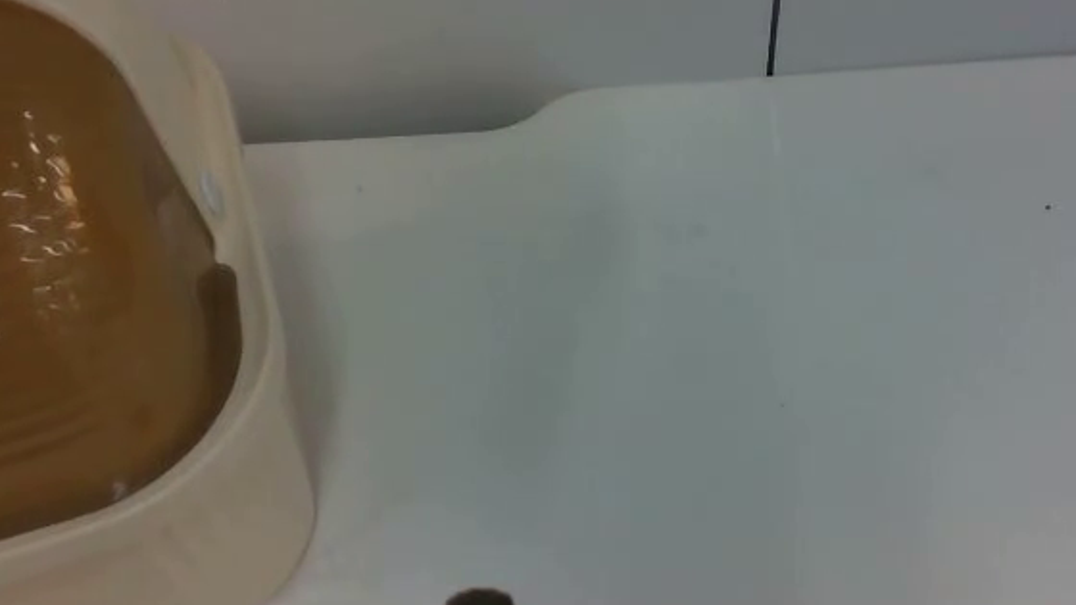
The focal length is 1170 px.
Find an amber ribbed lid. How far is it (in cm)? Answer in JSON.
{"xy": [97, 323], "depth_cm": 37.4}
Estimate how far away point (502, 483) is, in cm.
53.0
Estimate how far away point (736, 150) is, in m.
0.645
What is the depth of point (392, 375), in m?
0.570
